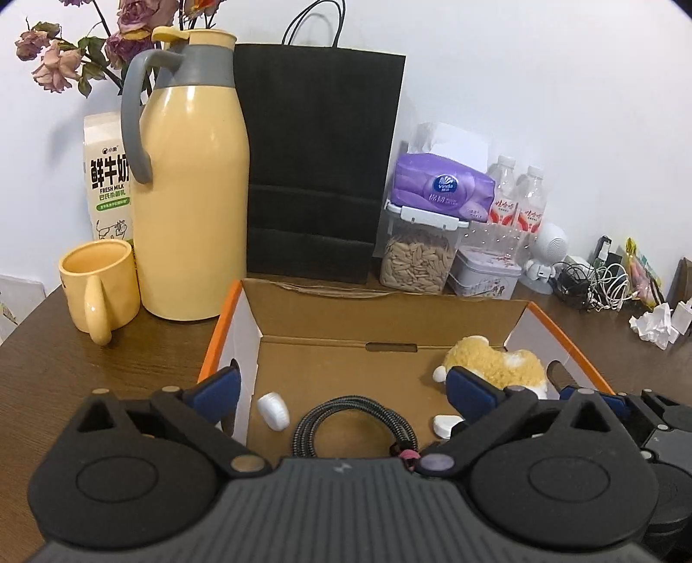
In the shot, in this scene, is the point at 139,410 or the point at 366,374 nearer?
the point at 139,410

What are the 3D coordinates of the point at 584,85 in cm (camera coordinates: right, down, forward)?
(48.7, -41.3, 41.7)

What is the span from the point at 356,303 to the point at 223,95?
0.828 ft

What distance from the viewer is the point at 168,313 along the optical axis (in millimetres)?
324

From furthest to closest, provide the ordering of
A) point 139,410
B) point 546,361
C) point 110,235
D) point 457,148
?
point 457,148 > point 110,235 > point 546,361 > point 139,410

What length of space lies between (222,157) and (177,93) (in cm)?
8.3

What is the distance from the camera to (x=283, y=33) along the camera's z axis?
0.393m

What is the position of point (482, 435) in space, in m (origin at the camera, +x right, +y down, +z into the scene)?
(0.034, 0.036, 0.069)

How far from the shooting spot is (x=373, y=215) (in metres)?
0.432

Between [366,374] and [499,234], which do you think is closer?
[366,374]

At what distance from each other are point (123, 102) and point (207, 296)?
0.726ft

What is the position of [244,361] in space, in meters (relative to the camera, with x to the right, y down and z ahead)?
(-0.084, 0.061, 0.260)

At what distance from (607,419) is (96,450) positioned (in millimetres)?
130

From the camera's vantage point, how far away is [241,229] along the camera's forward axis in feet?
1.153

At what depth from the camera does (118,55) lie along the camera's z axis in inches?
9.28

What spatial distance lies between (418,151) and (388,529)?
1.580 ft

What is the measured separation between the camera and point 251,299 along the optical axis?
303mm

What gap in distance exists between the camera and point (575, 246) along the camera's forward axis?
1.947 feet

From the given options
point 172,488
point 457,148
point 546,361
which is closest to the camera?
point 172,488

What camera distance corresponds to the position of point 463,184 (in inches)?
15.12

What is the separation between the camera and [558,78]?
418 millimetres

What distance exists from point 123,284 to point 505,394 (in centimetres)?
35.6

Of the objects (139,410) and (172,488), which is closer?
(172,488)
